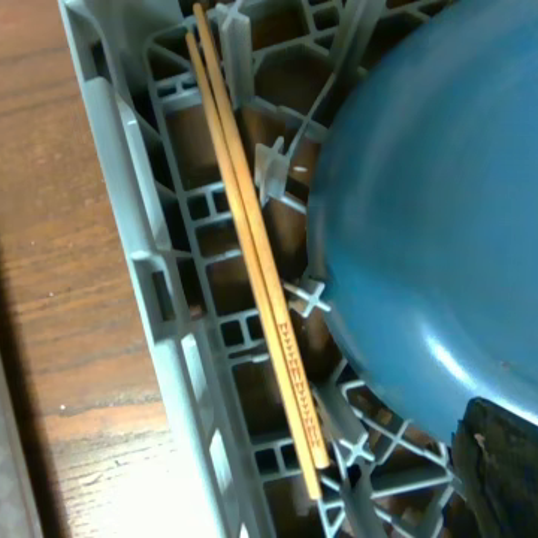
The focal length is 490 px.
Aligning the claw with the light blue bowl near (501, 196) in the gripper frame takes 9.4 centimeters to the right and 2.7 centimeters up.
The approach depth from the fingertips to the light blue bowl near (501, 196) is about 8.0 centimeters.
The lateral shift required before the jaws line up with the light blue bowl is 9.4 centimeters to the right.
